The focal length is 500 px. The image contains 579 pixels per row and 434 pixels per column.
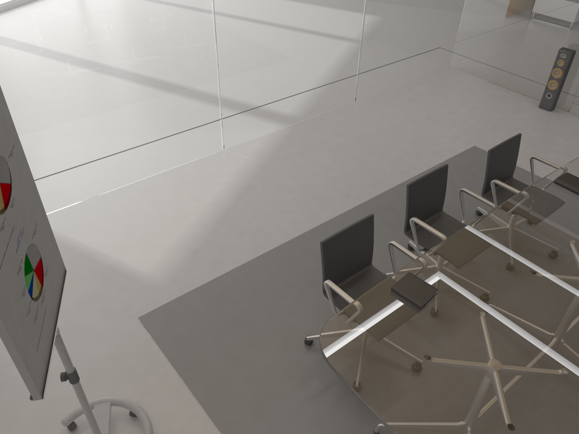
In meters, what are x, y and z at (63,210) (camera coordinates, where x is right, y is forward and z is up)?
(-1.94, 4.29, 0.06)

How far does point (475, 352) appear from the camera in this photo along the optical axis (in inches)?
91.6

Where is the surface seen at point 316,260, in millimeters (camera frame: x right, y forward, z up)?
(206, 3847, -332)

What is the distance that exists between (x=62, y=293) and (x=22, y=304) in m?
0.45

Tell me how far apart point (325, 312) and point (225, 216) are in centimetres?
133

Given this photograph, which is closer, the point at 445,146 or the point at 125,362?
the point at 125,362

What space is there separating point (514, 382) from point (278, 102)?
12.4ft

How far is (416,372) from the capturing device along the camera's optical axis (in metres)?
2.24

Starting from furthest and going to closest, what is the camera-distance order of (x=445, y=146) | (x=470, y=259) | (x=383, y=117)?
(x=383, y=117), (x=445, y=146), (x=470, y=259)

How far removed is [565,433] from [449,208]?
2566mm

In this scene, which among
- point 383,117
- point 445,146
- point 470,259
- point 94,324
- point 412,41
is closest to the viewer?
point 470,259

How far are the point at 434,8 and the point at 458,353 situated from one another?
5057mm

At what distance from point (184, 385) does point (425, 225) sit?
1773 mm

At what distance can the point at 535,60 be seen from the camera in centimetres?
602

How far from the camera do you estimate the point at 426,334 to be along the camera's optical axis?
2406 mm

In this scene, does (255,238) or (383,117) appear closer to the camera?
(255,238)

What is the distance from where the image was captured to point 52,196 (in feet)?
13.7

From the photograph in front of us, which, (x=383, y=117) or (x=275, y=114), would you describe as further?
(x=383, y=117)

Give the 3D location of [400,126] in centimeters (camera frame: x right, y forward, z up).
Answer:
(123, 558, 100)

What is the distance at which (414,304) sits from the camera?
253 cm

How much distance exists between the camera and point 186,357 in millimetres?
3132

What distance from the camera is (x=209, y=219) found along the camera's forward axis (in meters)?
4.22

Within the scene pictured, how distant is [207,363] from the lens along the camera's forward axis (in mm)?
3099
